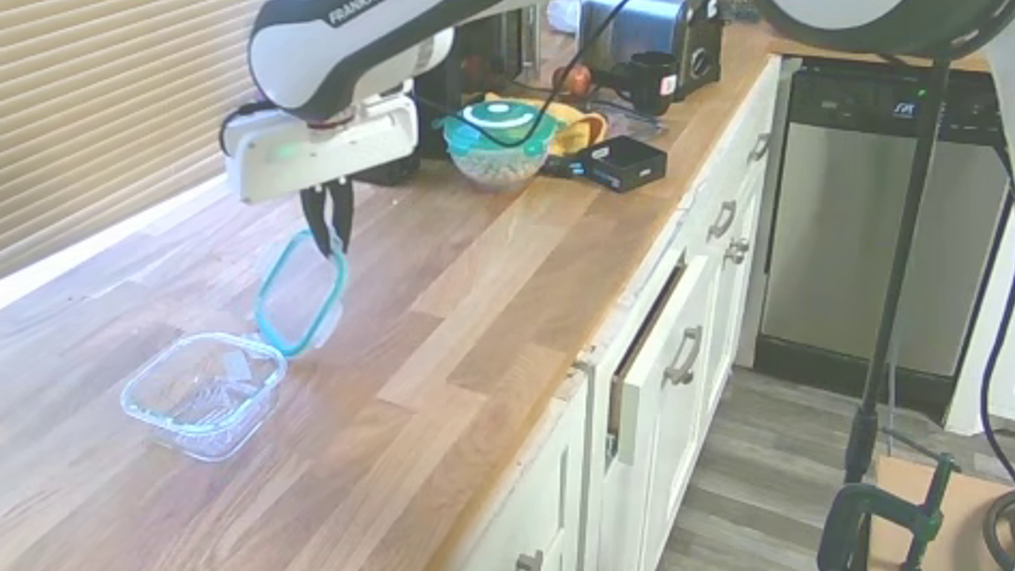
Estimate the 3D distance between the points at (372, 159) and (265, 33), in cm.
25.4
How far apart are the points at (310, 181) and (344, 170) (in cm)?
3.8
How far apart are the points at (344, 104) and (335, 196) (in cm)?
23.9
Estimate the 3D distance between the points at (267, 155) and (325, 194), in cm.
8.8
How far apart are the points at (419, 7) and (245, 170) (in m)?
0.297
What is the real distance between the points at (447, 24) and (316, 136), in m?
0.293
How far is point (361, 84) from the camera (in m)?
0.632
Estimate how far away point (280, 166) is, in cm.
79.8
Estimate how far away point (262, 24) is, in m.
0.629
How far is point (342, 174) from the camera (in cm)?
85.4
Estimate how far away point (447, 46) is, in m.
0.704
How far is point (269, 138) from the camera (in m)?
0.776
